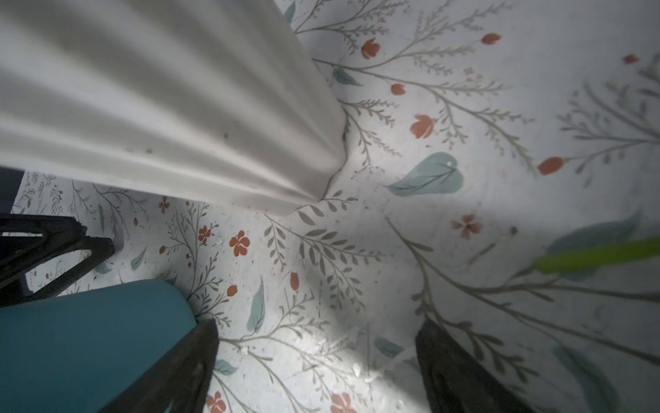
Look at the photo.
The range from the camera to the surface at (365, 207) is 12.4 cm.
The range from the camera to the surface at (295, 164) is 9.9 cm.
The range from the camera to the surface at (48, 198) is 31.0 cm.
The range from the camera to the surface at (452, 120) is 11.1 cm.
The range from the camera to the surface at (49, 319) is 10.2 cm.
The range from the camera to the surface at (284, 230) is 14.3 cm.
